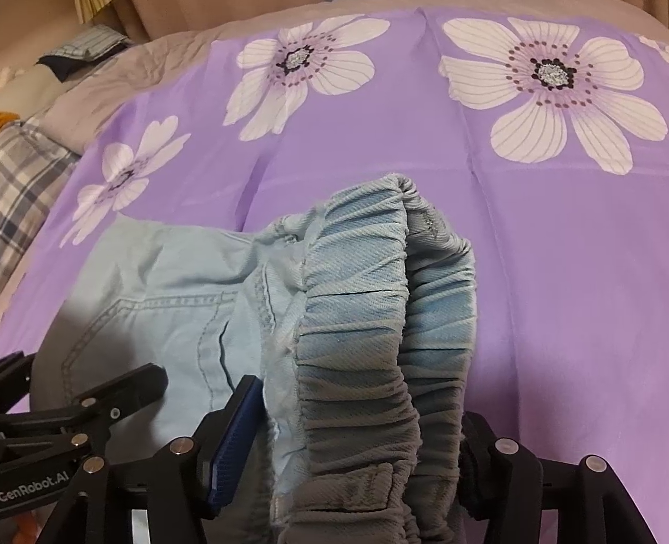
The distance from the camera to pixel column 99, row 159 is 460 mm.
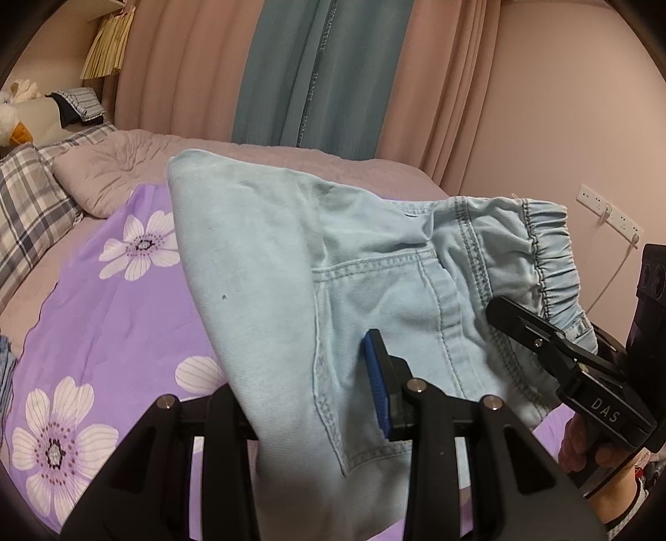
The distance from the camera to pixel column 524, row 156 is 1020 mm.
